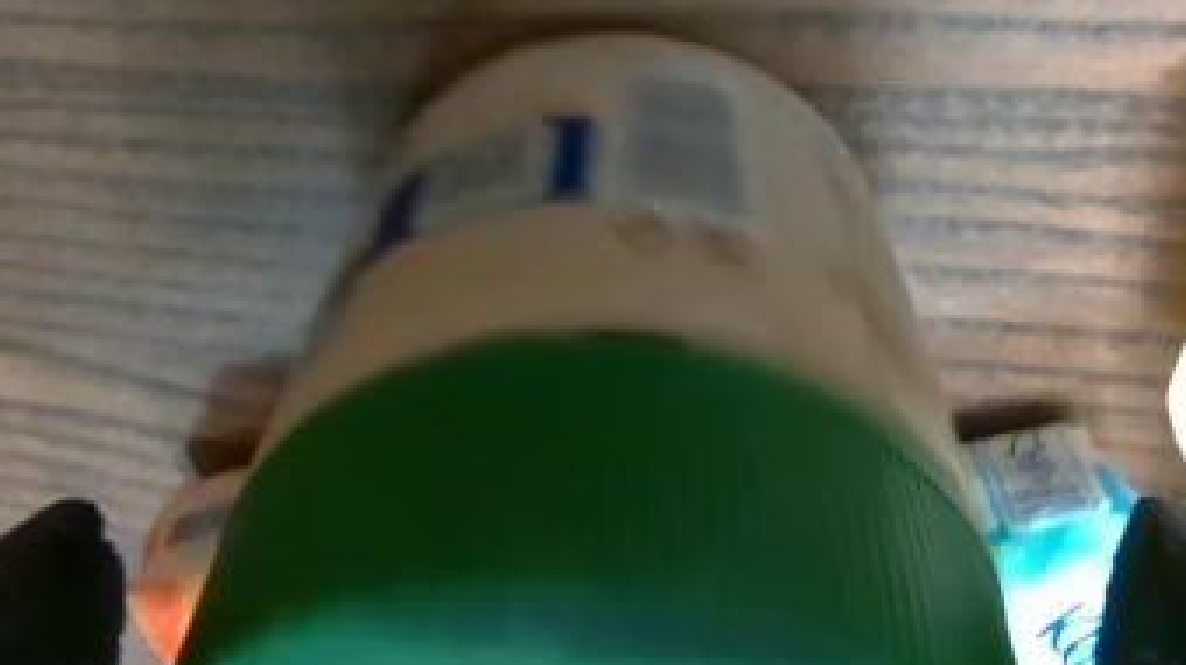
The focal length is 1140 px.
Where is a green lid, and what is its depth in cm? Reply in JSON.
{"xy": [599, 572], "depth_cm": 6.7}
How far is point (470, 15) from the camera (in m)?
0.141
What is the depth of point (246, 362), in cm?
16.9
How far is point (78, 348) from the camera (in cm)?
17.1
